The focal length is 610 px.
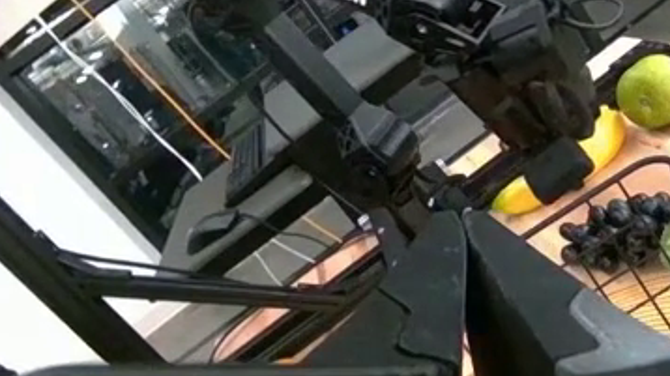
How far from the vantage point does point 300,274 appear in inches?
37.25

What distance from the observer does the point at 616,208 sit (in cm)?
50.2

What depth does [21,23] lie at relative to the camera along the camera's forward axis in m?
3.468

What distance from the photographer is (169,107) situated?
12.110ft

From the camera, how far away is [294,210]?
3.704 ft

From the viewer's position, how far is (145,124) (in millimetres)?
3709

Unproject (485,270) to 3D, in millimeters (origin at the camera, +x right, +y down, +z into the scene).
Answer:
(21, 11, 82)

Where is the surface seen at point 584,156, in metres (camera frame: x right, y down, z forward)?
(0.236, -0.029, 0.546)

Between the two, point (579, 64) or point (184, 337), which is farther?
point (184, 337)

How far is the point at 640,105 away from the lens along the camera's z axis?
60.7 cm

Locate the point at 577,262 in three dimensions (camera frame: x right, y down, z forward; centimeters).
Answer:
(21.8, 6.7, 52.7)

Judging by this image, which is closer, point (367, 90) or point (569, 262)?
point (569, 262)

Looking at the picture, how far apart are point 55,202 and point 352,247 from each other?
121.65 inches

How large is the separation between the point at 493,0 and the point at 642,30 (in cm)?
290.6

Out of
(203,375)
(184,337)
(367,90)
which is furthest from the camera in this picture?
(184,337)

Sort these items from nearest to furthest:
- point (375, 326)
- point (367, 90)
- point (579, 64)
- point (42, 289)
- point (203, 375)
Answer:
point (203, 375) < point (375, 326) < point (579, 64) < point (42, 289) < point (367, 90)

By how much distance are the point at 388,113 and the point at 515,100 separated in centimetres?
17.6

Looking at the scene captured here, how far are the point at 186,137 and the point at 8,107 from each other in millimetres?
948

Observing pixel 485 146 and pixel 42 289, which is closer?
pixel 42 289

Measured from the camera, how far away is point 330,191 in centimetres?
111.0

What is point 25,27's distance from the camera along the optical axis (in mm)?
3487

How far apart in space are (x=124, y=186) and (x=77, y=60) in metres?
0.783

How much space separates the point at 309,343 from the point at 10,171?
3168 millimetres
